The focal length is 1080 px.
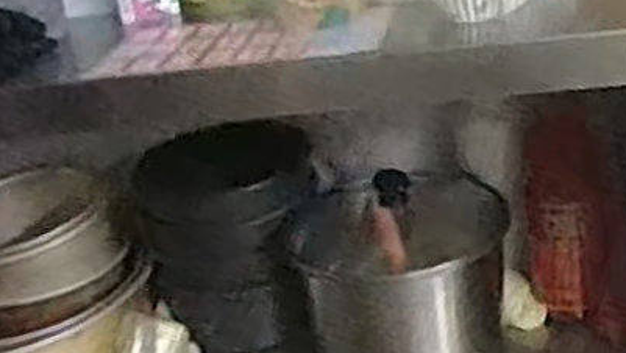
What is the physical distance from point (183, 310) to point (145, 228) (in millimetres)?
86

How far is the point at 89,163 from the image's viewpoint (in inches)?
47.25

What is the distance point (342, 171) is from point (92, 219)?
0.758 feet

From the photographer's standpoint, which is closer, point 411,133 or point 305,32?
point 305,32

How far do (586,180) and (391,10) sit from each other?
0.25 metres

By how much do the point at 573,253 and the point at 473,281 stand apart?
98 millimetres

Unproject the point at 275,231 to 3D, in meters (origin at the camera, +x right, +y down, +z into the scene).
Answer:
(-0.033, 0.050, 0.988)

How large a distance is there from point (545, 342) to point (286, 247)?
0.820 ft

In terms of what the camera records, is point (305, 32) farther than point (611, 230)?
No

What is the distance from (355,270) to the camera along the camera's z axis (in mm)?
949

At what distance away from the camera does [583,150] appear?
903 mm

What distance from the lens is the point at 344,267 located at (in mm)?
955

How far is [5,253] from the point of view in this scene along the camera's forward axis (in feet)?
3.33

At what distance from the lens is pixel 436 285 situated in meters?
0.89

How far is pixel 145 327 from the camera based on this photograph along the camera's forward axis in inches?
37.17

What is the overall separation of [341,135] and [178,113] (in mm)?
371

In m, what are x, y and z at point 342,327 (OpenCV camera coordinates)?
(0.026, 0.130, 0.935)

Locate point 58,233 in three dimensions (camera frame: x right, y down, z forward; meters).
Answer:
(-0.229, 0.051, 1.015)

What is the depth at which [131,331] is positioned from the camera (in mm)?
957

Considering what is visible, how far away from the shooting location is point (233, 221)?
0.97 meters

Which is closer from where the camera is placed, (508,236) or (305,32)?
(305,32)
